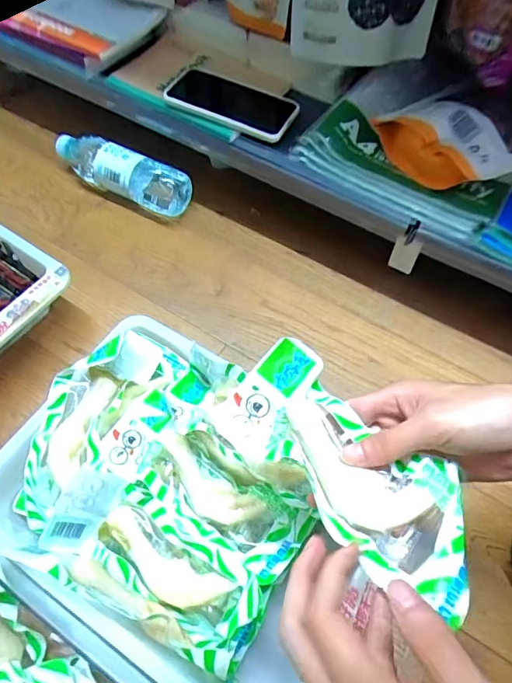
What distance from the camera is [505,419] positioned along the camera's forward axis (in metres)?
0.268

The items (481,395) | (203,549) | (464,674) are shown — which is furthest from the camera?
(203,549)

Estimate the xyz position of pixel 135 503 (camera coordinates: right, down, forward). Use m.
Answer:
(-0.102, 0.137, 0.397)

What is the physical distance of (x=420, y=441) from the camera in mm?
284

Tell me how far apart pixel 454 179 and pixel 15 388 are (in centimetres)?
54.5

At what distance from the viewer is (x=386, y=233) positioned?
0.551 metres

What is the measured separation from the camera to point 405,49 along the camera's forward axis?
0.579 meters

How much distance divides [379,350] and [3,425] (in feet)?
1.438

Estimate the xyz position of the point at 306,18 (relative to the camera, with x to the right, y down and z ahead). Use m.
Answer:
(0.060, -0.385, 0.556)

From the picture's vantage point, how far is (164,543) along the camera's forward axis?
1.278ft

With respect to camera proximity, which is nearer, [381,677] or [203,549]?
[381,677]

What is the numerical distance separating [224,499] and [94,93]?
0.607 meters

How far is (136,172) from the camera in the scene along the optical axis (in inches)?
26.83

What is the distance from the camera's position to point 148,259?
2.102 feet

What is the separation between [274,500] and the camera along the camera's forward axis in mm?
411

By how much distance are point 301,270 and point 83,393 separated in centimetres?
32.7

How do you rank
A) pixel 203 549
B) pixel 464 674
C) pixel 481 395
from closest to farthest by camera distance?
pixel 464 674 < pixel 481 395 < pixel 203 549

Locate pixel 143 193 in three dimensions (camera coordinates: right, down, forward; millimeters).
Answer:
(-159, -209, 658)

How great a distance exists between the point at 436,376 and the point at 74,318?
17.63 inches

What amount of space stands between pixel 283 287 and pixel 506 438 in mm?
384

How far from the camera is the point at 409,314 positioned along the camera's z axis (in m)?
0.590

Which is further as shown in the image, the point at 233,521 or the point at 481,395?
the point at 233,521

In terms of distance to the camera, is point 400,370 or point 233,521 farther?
point 400,370
